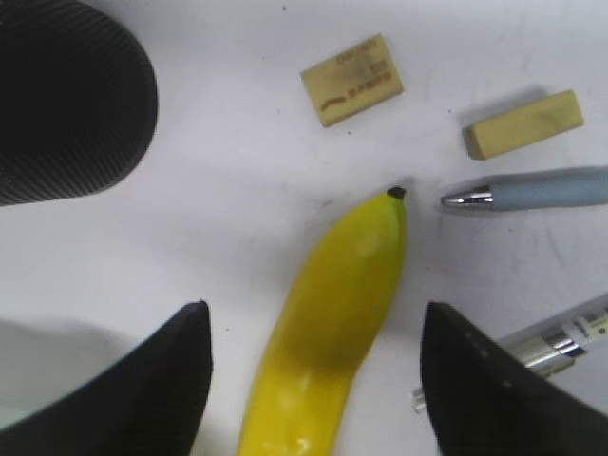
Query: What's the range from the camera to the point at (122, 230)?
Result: About 0.198 meters.
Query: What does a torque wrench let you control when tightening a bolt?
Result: How tightly it's turned
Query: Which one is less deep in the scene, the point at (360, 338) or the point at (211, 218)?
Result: the point at (360, 338)
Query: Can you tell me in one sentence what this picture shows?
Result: A close-up view of a pale surface holding a yellow banana-shaped object, two small tan blocks, a pen-like item, a metallic object and a dark rounded object, with two blurry dark gripper fingers at the bottom.
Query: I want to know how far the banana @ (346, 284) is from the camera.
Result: 0.161 meters.
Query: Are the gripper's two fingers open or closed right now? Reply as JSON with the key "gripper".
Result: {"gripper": "open"}
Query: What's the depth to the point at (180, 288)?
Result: It's roughly 0.196 meters from the lens.
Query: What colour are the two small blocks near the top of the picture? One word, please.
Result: Tan
